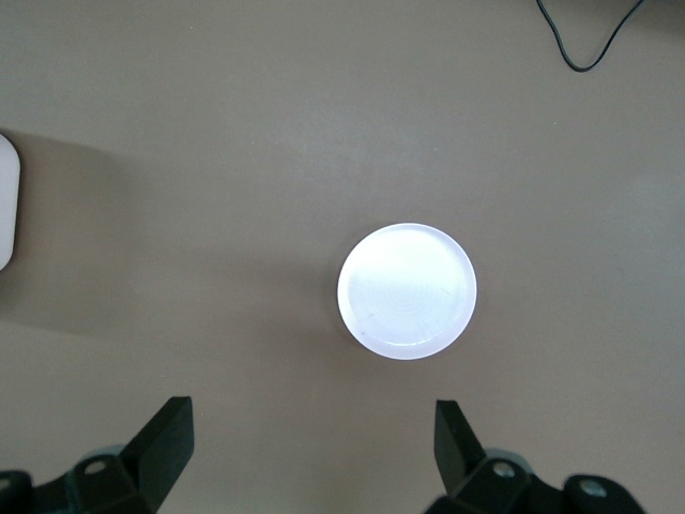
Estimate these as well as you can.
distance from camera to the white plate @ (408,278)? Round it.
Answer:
~0.56 meters.
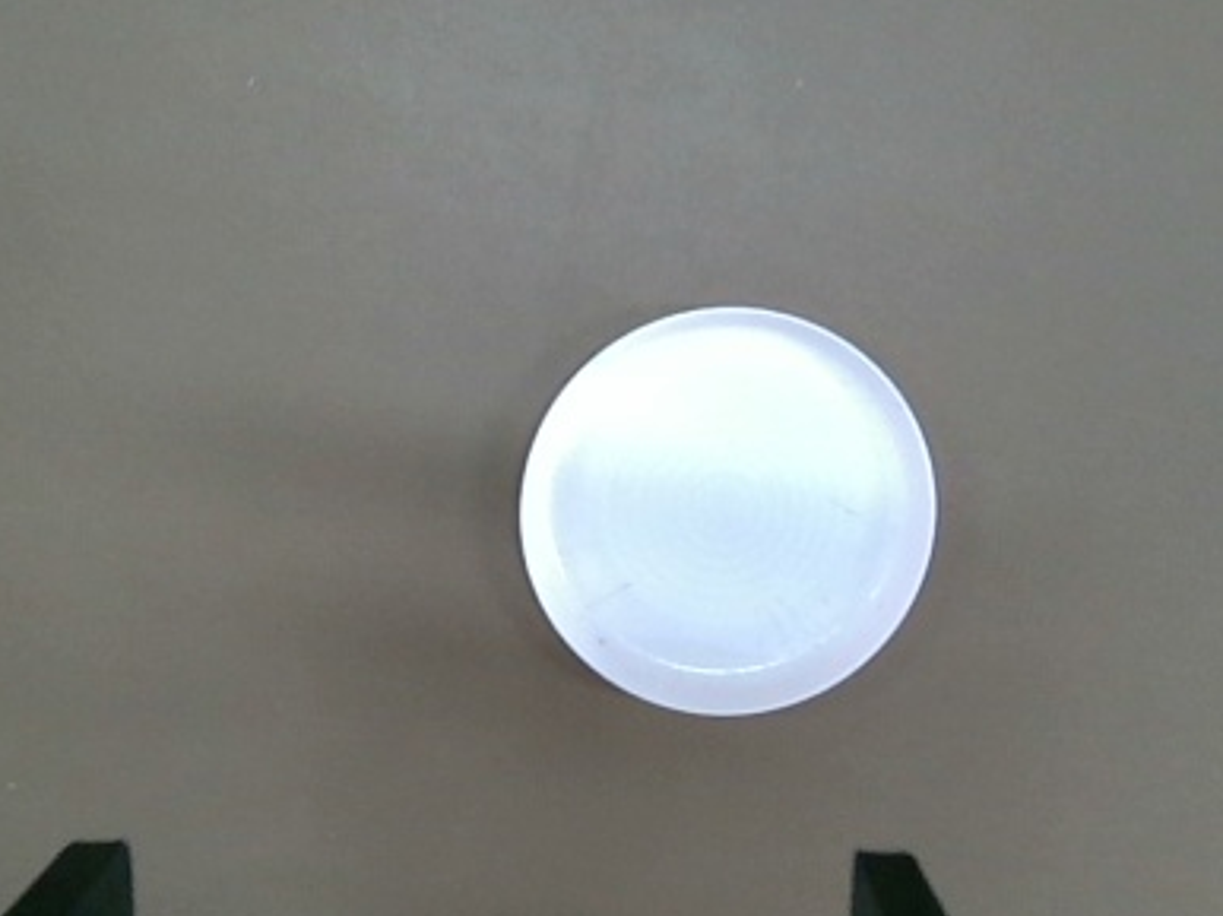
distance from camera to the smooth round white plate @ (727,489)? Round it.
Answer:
~0.55 meters.
